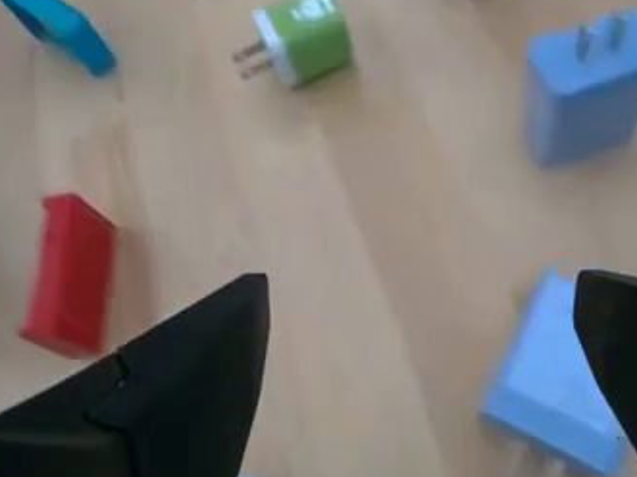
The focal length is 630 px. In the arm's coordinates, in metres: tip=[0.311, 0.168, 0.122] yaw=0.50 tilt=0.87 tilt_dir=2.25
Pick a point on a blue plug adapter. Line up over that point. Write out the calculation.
Blue plug adapter: pixel (551, 381)
Going straight down, the gripper lands at: (475, 420)
Error right in the image ≈ 0.026 m
Error up in the image ≈ 0.008 m
Image right, in the arm's axes = (cos(yaw), sin(yaw)) = (cos(0.50), sin(0.50)) = (0.878, 0.479)
Image up, in the arm's axes = (-sin(yaw), cos(yaw)) = (-0.479, 0.878)
Move = error right × image right + error up × image up = 0.026 × (0.878, 0.479) + 0.008 × (-0.479, 0.878) = (0.019, 0.019) m
New position = tip + move = (0.311, 0.168) + (0.019, 0.019) = (0.330, 0.187) m
Distance to move = √(0.019² + 0.019²) = 0.027 m
Lined up before moving (within 0.02 m)? 0.027 ≥ 0.02, so no
